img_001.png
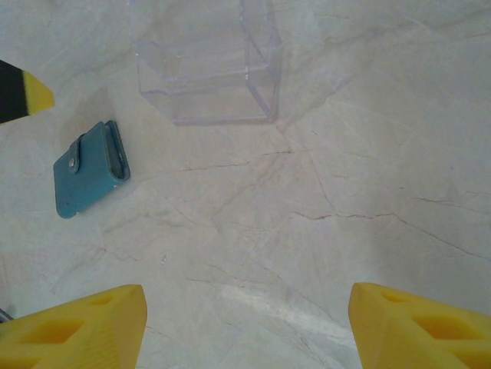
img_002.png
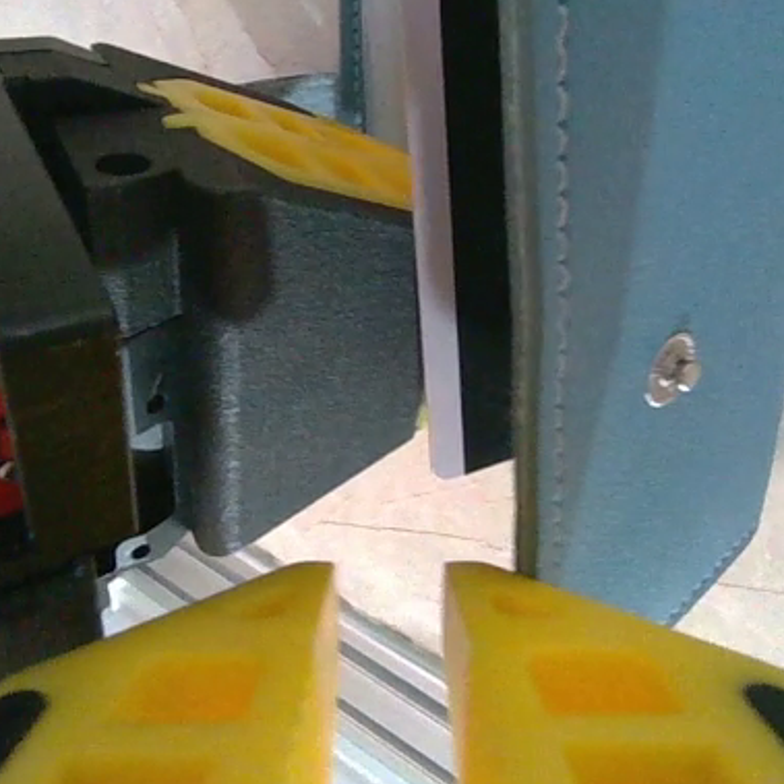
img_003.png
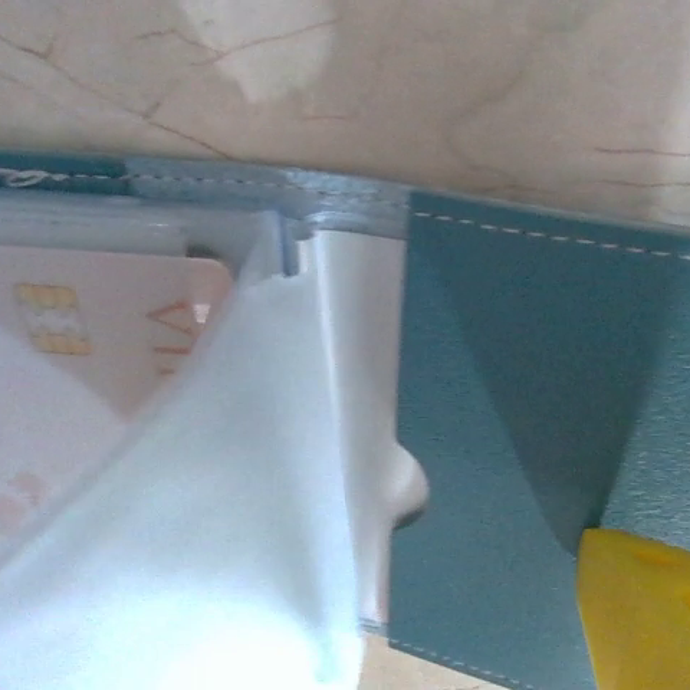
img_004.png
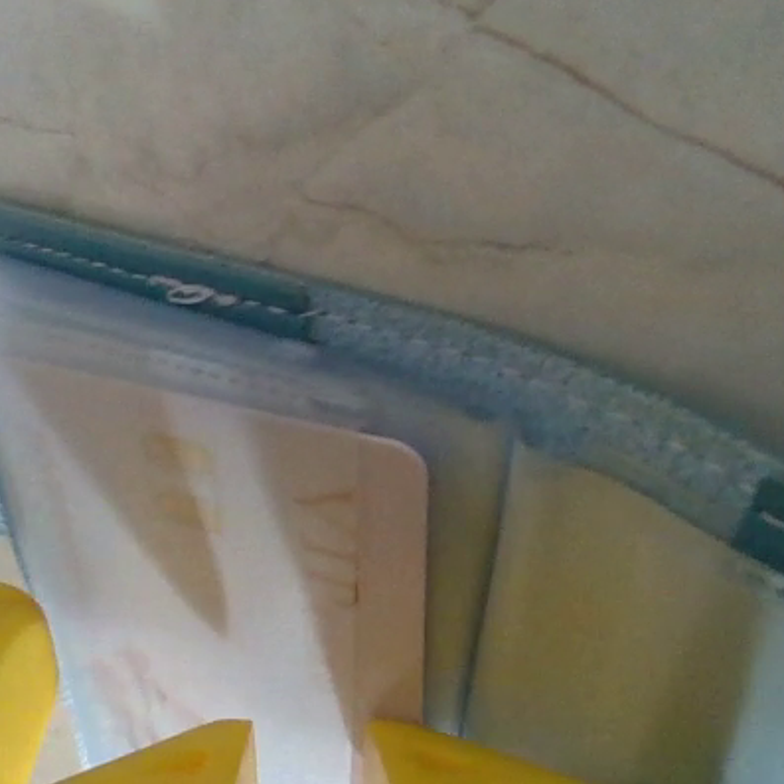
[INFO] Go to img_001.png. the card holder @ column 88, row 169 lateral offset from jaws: Left: 16.3 centimetres.
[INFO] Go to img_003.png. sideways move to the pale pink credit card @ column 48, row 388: Left: 6.3 centimetres.
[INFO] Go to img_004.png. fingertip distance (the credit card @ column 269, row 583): 2.3 centimetres.
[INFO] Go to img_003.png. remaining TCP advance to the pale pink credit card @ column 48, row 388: 1.4 centimetres.
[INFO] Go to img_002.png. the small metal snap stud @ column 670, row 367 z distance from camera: 9.7 centimetres.
